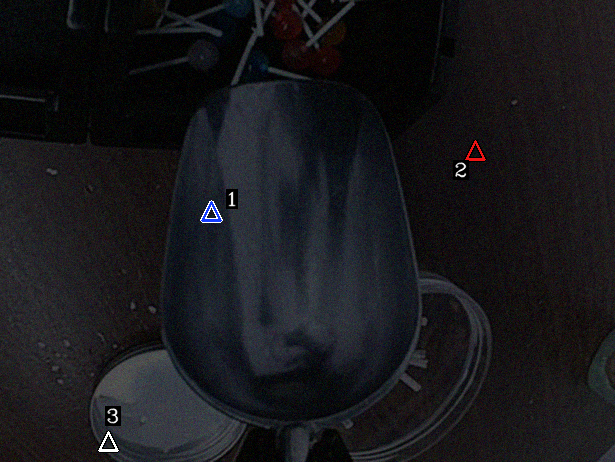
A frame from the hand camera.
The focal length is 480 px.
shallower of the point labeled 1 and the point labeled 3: point labeled 1
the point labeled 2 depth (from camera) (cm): 27.5
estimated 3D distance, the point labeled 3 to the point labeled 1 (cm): 19.0
